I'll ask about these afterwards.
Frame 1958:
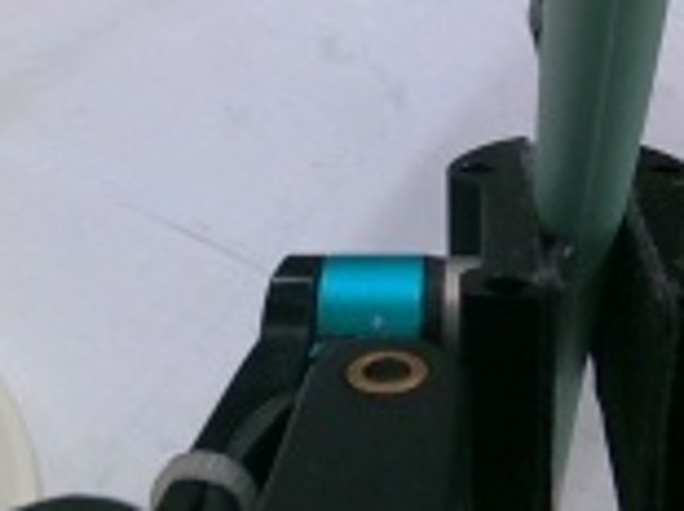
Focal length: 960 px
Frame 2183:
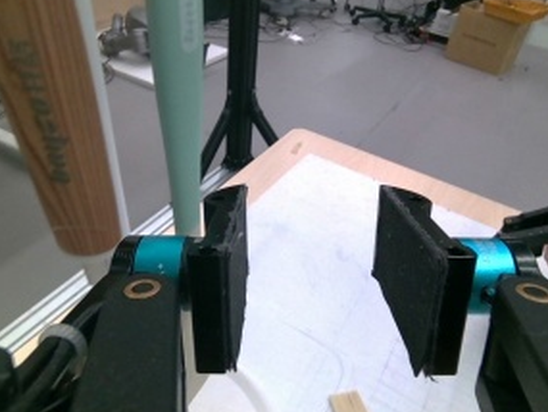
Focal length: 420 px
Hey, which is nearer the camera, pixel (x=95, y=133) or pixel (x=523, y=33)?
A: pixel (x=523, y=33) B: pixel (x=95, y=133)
B: pixel (x=95, y=133)
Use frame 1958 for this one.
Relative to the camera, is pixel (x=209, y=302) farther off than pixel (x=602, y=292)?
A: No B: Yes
B: Yes
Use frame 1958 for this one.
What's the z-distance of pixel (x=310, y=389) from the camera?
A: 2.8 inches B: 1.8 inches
A: 2.8 inches
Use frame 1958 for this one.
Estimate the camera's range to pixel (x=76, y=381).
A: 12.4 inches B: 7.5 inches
A: 12.4 inches
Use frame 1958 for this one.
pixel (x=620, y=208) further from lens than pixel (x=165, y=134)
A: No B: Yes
A: No
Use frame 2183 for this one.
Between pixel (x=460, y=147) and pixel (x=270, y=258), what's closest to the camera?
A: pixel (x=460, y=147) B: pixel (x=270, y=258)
B: pixel (x=270, y=258)
